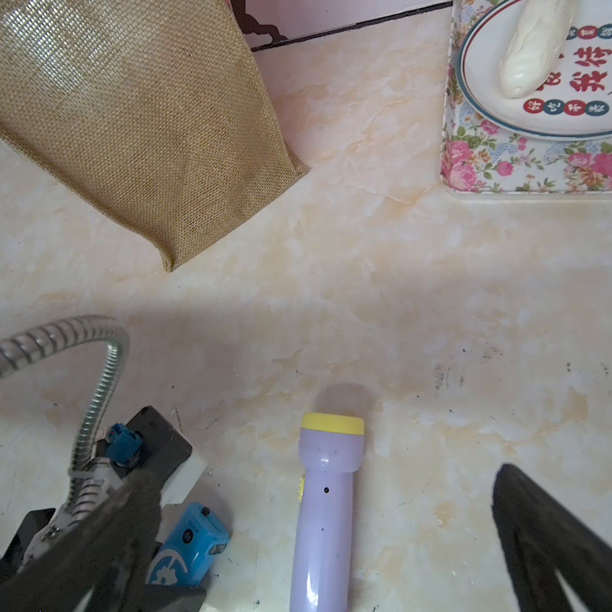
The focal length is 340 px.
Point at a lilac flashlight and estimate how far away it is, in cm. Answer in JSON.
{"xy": [333, 436], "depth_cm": 23.0}
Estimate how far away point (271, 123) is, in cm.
32.2
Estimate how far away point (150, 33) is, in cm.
23.5
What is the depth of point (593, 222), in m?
0.282
